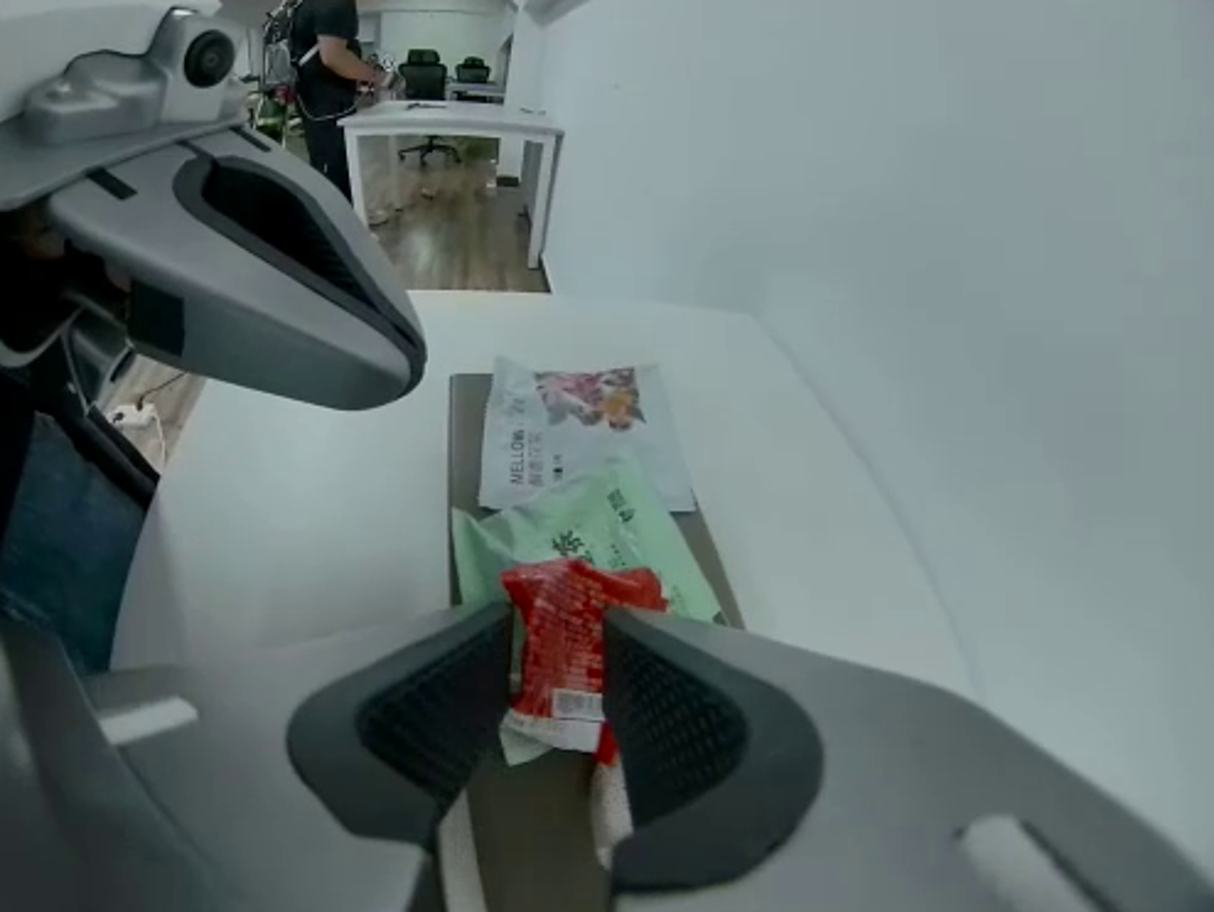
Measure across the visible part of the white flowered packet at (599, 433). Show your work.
Actual size: about 9.6 cm
Opposite edges: (485, 433), (677, 433)
Apparent size = 677 - 485 = 192 px
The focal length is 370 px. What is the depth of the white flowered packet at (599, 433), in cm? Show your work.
Depth = focal length * actual size / apparent size = 370 * 9.6 / 192 = 18.5 cm
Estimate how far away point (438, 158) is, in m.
3.211
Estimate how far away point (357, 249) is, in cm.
10.1
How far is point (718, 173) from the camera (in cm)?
50.6
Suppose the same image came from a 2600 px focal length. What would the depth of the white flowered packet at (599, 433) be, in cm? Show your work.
Depth = focal length * actual size / apparent size = 2600 * 9.6 / 192 = 130.0 cm
